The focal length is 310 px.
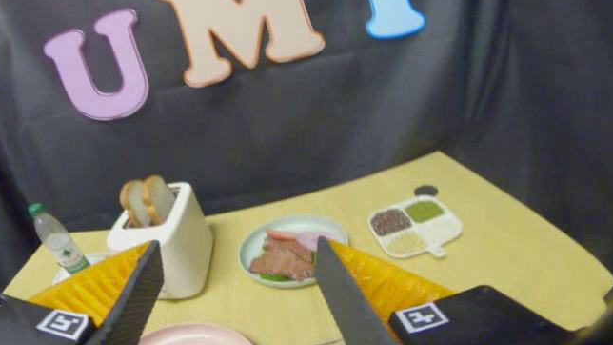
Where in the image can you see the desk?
(511,253)

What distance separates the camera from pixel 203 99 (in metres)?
0.704

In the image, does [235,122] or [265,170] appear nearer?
[235,122]

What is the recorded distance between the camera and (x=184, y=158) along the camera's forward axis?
767mm

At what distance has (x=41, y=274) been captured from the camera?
517 mm

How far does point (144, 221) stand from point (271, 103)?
0.440 m

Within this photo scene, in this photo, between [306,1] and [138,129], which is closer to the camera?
[306,1]

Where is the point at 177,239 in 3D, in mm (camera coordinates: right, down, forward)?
(-187, 123, 434)

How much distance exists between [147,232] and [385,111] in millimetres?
648

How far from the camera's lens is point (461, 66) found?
743 mm

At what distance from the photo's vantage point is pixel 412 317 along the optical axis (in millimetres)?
85

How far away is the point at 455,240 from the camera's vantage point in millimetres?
536

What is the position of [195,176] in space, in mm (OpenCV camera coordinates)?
(-293, 18, 796)

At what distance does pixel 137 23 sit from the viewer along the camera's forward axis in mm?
575

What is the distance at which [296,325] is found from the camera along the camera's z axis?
434 mm

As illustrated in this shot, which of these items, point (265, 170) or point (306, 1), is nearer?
point (306, 1)

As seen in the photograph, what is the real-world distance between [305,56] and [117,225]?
1.922 feet

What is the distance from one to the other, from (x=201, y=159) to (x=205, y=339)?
528 millimetres
